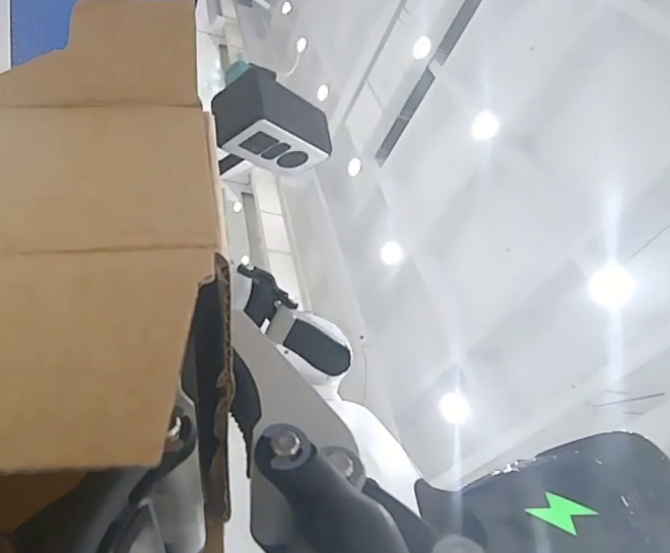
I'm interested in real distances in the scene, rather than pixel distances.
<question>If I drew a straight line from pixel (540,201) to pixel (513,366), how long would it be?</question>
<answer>About 5.1 feet, straight-line.</answer>
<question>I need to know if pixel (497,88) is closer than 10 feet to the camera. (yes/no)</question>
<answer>No</answer>
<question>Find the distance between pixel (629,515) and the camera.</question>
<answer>Maybe 1.7 feet.</answer>
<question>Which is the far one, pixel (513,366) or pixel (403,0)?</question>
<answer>Pixel (403,0) lies farther out.</answer>
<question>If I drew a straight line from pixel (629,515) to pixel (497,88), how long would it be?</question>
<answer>I get 18.0 feet.</answer>
